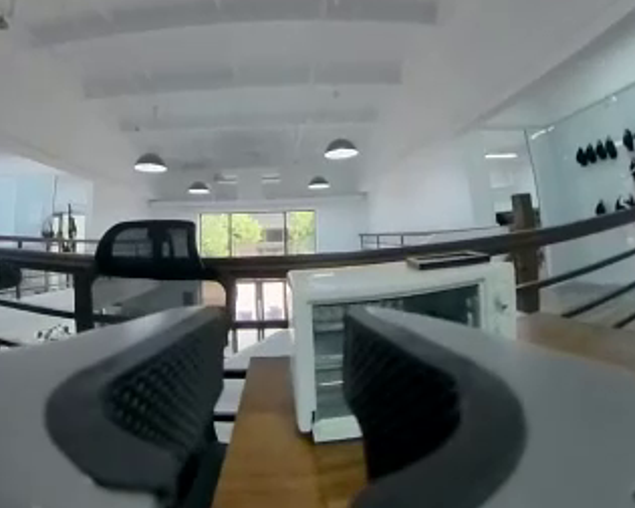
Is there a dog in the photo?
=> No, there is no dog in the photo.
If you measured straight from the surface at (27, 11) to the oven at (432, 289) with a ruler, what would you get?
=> about 15.2 feet
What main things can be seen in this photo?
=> Gripper fingers, toaster oven, wooden surface, black chair, railing, hanging lamps, windows
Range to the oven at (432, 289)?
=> about 1.8 feet
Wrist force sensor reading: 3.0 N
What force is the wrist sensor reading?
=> 3.0 N
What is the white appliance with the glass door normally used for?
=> Baking or heating food
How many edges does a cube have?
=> 12 edges
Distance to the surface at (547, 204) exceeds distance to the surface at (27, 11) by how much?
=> about 7.0 feet
